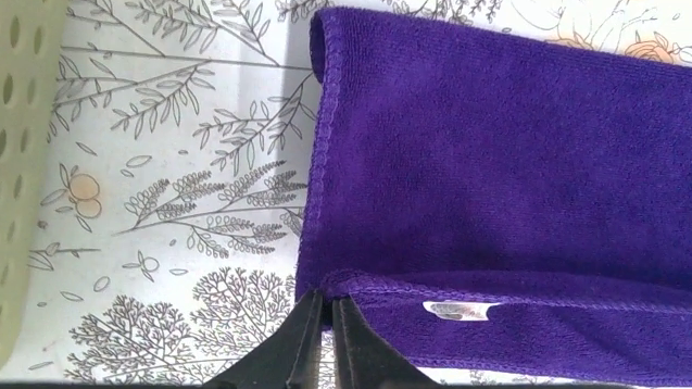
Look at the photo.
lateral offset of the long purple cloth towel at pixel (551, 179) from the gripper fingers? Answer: 95 millimetres right
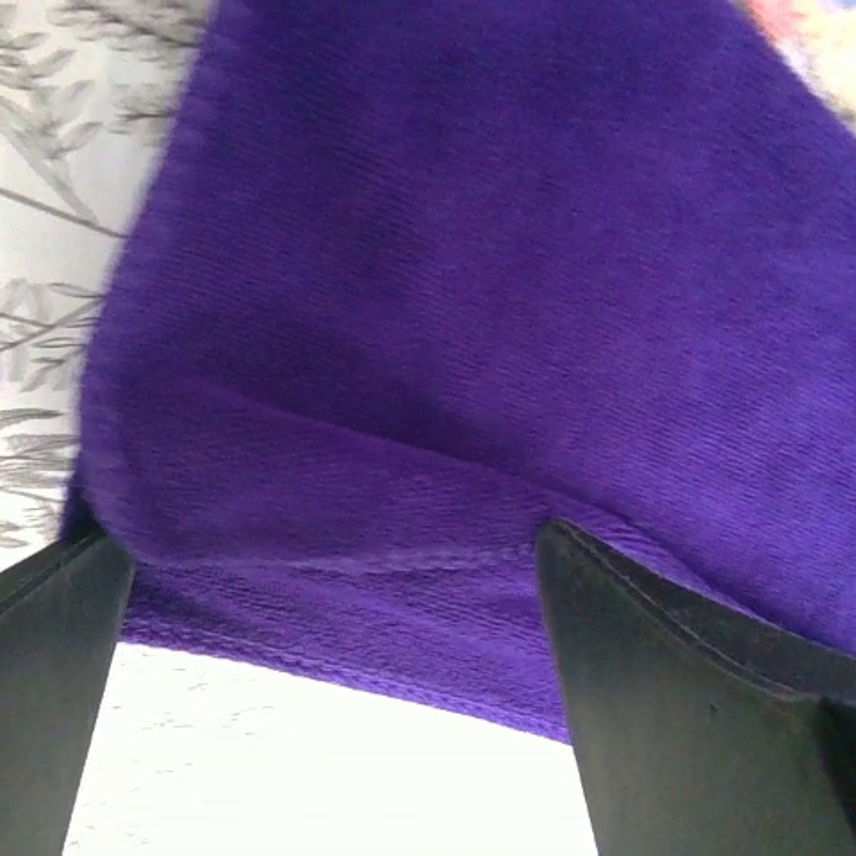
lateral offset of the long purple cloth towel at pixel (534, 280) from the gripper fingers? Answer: 36 millimetres right
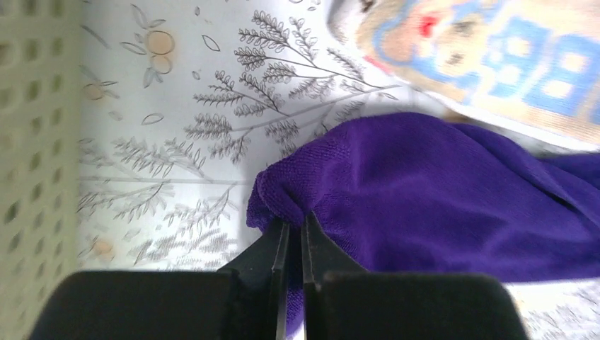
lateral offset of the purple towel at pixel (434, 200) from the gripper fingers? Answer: 88 millimetres right
